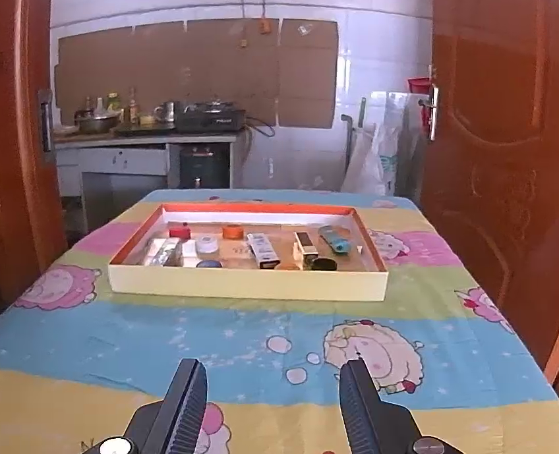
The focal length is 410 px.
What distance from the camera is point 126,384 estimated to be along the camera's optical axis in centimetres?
28.0

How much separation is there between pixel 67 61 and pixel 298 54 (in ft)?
4.87

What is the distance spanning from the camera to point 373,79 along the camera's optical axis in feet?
7.45

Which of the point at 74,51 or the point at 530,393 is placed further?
the point at 74,51

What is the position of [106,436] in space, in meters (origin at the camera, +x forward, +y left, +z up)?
(0.227, 0.116, -0.137)

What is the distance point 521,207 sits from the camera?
2.391ft

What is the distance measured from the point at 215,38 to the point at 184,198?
70.75 inches

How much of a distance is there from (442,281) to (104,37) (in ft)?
8.26

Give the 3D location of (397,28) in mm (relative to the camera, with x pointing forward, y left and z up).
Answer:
(2160, -700, 1199)

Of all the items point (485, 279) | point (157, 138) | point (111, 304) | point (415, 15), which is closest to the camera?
point (111, 304)

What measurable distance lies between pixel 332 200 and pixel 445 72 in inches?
26.07

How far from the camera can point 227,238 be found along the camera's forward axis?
0.56 m

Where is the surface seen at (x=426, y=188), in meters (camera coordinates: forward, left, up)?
(1.289, -0.487, 0.133)

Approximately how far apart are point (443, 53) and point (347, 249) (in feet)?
2.98

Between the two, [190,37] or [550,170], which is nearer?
[550,170]

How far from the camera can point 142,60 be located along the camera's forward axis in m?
2.25

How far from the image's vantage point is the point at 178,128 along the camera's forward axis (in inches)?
75.30

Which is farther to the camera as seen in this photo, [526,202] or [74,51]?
[74,51]

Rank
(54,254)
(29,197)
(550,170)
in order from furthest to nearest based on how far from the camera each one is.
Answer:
(550,170) → (54,254) → (29,197)

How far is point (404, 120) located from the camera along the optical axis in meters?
2.31

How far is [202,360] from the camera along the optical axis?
0.32 m

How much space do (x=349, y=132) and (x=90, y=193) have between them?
1.52 m

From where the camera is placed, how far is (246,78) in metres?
2.28
